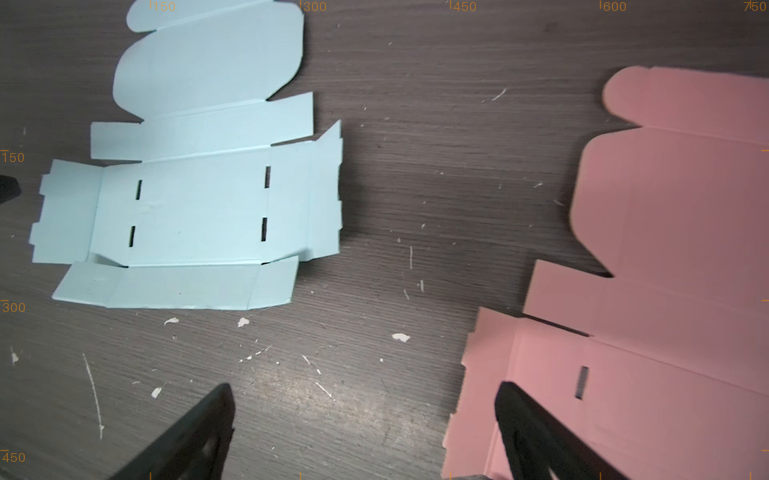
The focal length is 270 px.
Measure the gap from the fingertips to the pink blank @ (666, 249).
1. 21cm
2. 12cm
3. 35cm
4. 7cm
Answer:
1. 21cm
